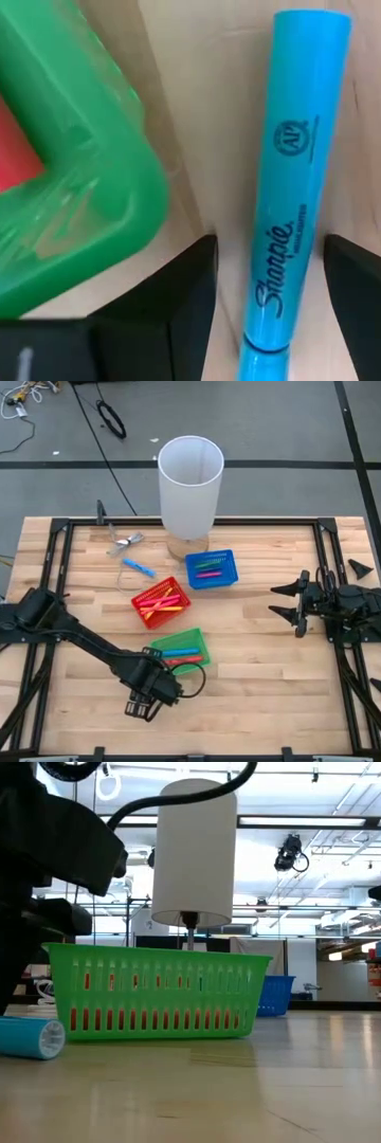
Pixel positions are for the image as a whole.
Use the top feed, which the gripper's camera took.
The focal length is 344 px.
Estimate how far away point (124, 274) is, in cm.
11.1
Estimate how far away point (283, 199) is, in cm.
8.6
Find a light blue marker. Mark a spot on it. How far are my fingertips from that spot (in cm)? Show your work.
Where the fingertips would meet: pixel (273, 253), depth ≈ 11.0 cm
Light blue marker: pixel (291, 201), depth ≈ 8.6 cm
Ahead = object depth − fingertip depth = 8.6 − 11.0 = -2.4 cm
Right of the fingertips ≈ 0.2 cm
Down from the fingertips ≈ -1.7 cm
Distance = √(ahead² + right² + down²) = √((-2.4)² + 0.2² + (-1.7)²) = 2.9 cm
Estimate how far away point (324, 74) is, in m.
0.076
